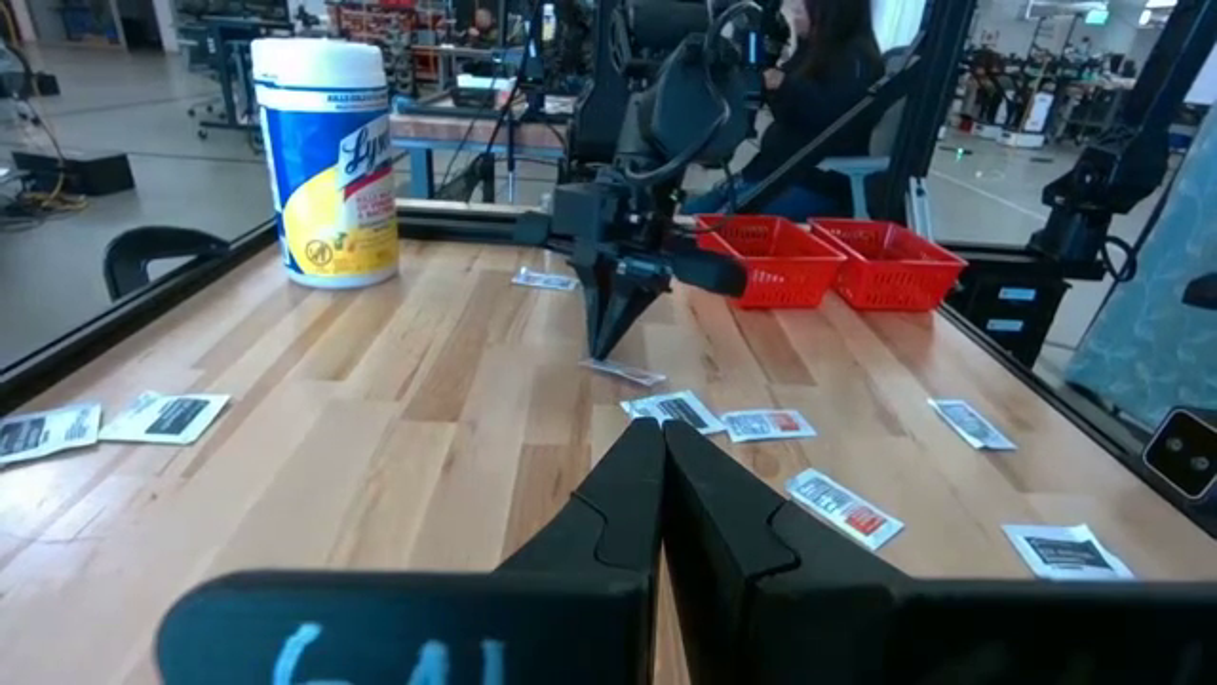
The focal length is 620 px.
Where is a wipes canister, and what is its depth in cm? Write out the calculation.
Location: (318, 77)
Opposite edges: (316, 40), (337, 286)
Apparent size = √((337 - 316)² + (286 - 40)²) = 247 px
True size ≈ 21.0 cm
Depth = focal length × true size / apparent size = 620 × 21.0 / 247 = 52.7 cm
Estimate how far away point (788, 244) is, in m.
0.69
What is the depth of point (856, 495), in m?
0.36
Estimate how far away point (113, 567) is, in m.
0.28
